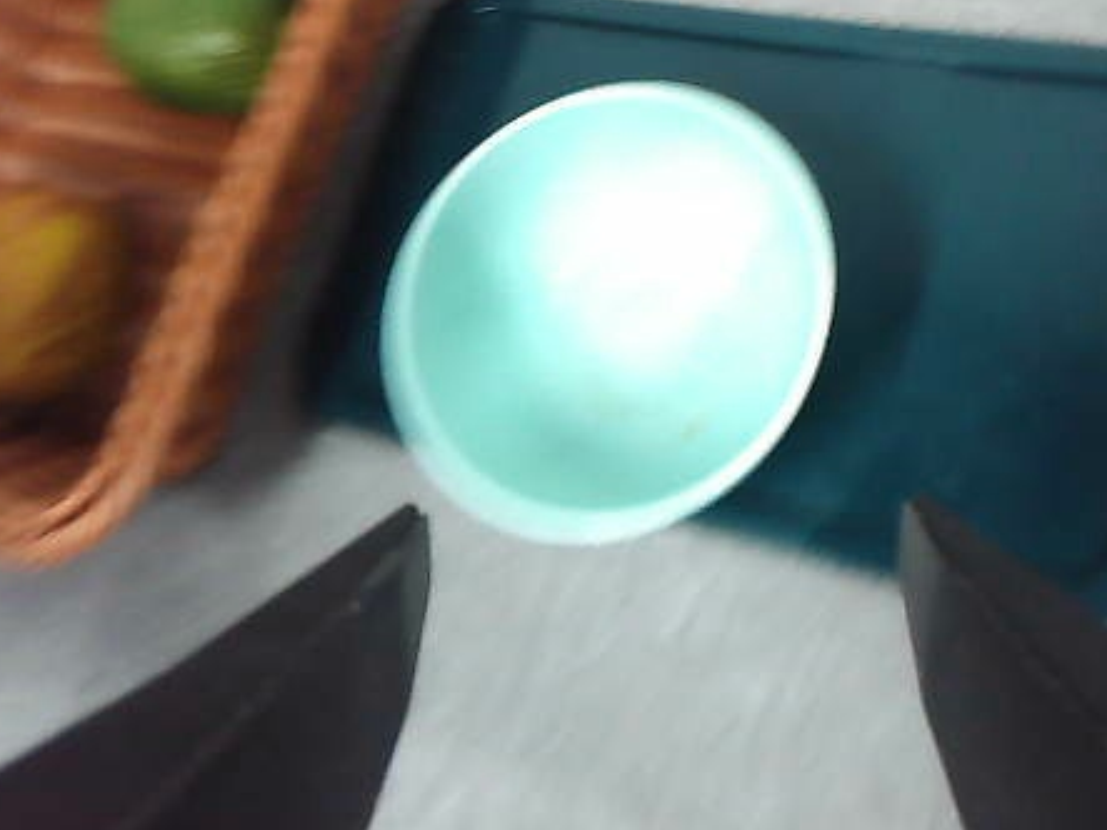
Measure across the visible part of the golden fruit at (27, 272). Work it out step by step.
Actual size ≈ 6.9 cm
Edge pixels: (4, 401), (42, 190)
Size in pixels = √((42 - 4)² + (401 - 190)²) = 214 px
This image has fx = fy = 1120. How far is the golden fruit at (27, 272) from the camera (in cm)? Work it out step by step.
Depth = focal length · actual size / size in pixels = 1120 · 6.9 / 214 = 36.1 cm
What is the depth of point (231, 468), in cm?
37.6
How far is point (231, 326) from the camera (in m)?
0.35
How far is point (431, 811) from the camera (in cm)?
32.2
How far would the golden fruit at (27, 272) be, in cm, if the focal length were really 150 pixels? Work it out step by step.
Depth = focal length · actual size / size in pixels = 150 · 6.9 / 214 = 4.8 cm
